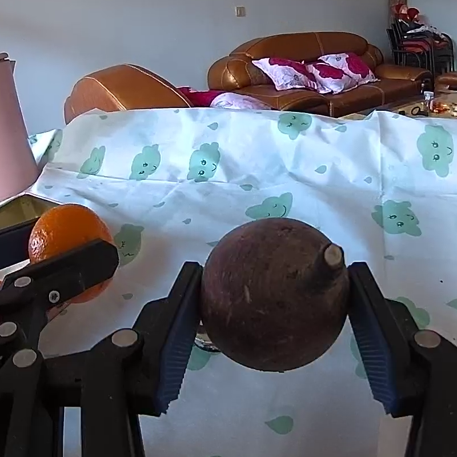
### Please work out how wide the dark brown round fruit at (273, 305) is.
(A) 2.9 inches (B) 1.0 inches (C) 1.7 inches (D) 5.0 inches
C

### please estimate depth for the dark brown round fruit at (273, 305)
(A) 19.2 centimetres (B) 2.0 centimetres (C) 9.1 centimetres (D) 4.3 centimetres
C

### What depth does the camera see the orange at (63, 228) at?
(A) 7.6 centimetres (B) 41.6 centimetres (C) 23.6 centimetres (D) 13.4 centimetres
D

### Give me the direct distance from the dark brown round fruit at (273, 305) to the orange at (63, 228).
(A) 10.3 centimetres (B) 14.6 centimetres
A

